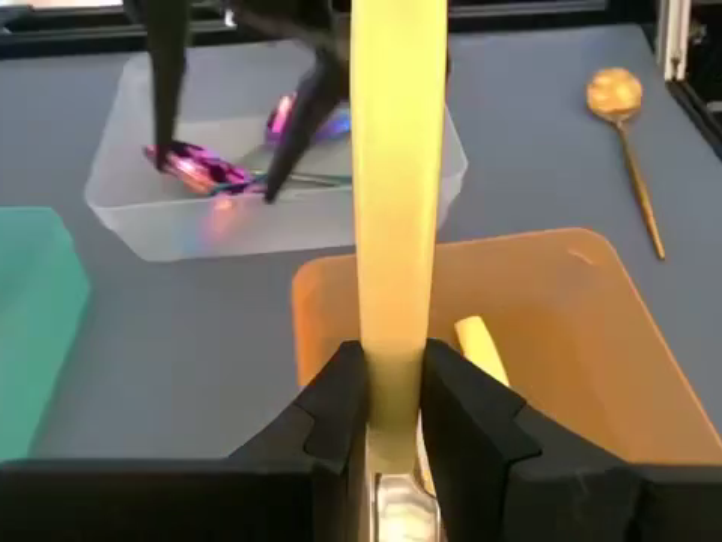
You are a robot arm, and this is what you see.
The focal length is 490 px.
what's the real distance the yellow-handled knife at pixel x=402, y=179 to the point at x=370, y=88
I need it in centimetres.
1.4 centimetres

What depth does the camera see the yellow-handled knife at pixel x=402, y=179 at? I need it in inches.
3.0 inches

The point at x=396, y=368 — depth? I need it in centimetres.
9.2 centimetres

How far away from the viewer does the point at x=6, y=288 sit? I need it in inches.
13.6 inches

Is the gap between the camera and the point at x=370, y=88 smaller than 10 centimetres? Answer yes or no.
yes

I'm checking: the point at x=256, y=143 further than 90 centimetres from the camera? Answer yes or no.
no

